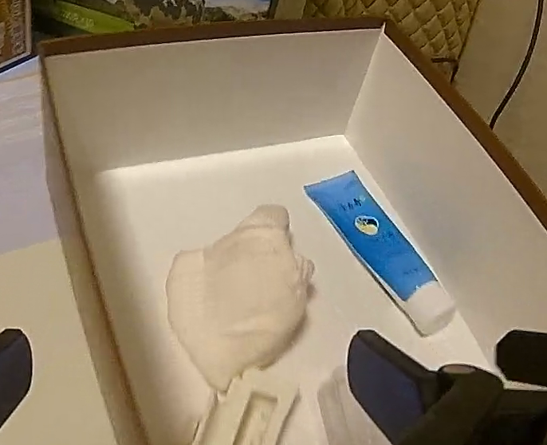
Looking through the camera, the spot at [63, 22] is about 482 millimetres away.
From the lens, the spot at [197, 441] is about 271 millimetres away.
The camera's distance to the spot at [314, 342] comes out to 364 millimetres.
